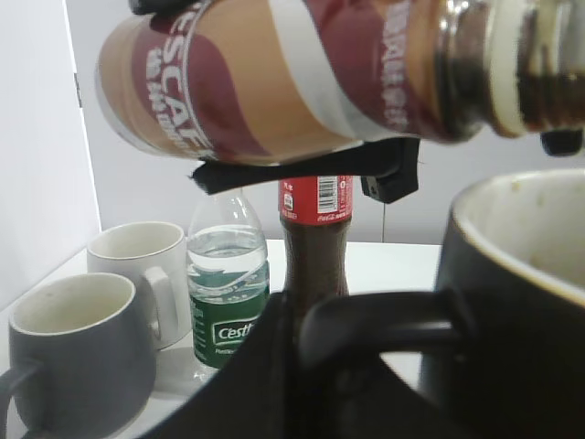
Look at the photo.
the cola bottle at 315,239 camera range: 36.0 centimetres.
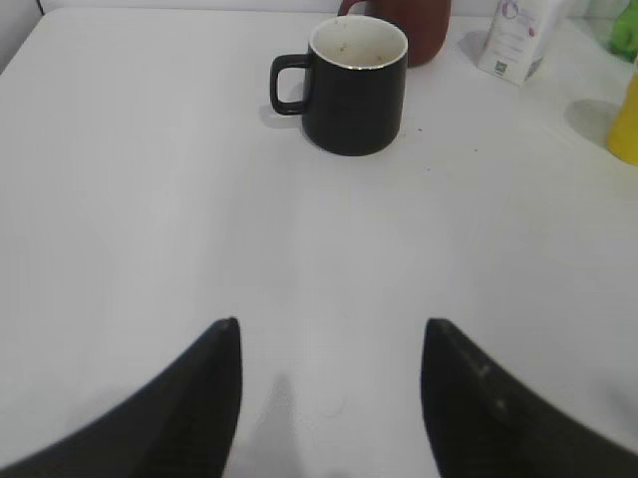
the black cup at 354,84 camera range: 37.9 centimetres.
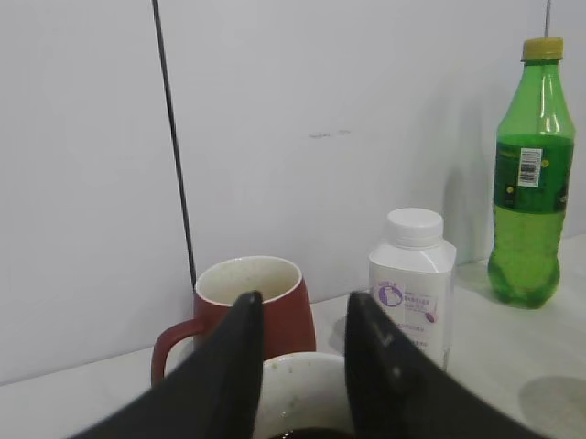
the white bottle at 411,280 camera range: 30.5 centimetres.
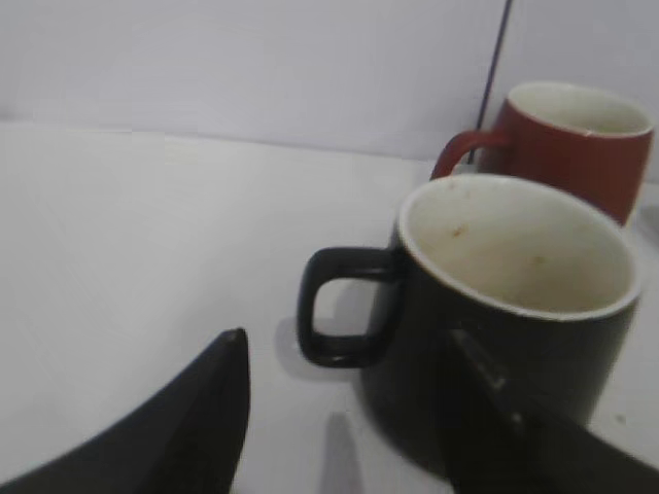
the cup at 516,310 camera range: 14.6 centimetres.
